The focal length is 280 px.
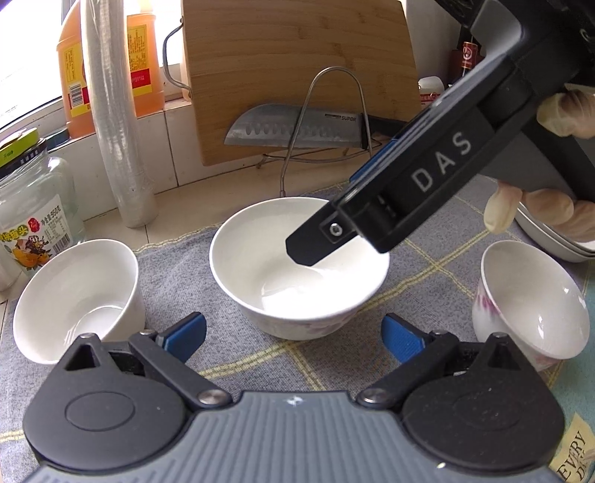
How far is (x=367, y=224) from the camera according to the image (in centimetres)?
9.0

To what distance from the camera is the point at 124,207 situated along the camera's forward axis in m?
0.26

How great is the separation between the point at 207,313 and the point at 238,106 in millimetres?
205

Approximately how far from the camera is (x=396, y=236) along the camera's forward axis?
3.50 inches

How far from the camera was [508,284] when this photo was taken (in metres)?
0.19

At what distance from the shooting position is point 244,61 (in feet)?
0.79

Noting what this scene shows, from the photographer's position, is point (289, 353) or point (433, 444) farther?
point (289, 353)

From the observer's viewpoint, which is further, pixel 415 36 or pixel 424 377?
pixel 415 36

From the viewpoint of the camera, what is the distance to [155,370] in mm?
72

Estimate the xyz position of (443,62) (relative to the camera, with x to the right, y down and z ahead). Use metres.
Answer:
(0.331, -0.417, 0.446)

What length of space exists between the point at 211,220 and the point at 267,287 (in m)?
0.12

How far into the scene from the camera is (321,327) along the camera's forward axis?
0.14 meters

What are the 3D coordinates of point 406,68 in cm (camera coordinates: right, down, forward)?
(17.6, -28.7, 34.2)

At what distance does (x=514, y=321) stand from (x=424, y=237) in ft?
0.41

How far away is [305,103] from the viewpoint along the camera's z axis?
0.27 m

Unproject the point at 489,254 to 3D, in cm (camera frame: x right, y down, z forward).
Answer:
(14.2, 0.3, 16.7)

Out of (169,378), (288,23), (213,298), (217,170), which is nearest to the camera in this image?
(169,378)

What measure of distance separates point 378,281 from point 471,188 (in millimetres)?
328

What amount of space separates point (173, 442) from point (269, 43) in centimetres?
33.6

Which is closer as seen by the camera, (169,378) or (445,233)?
(169,378)

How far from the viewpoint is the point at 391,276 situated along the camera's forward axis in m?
0.22

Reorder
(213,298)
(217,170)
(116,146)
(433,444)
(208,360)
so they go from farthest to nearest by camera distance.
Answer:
(217,170), (116,146), (213,298), (208,360), (433,444)

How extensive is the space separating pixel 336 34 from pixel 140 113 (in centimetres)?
26.5
